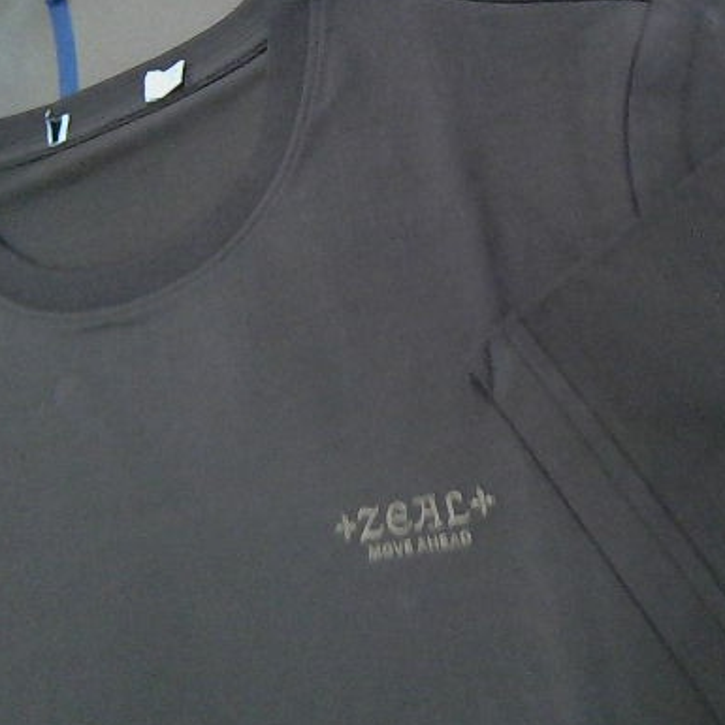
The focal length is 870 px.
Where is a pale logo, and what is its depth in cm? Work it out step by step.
Pixel: (428, 526)
Edge pixels: (412, 499), (419, 553)
Apparent size = sqrt((419 - 412)^2 + (553 - 499)^2) = 54 px
Real size: about 1.7 cm
Depth = focal length * real size / apparent size = 870 * 1.7 / 54 = 27.4 cm
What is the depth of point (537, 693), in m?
0.250
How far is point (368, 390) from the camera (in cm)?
28.8
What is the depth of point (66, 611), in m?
0.317
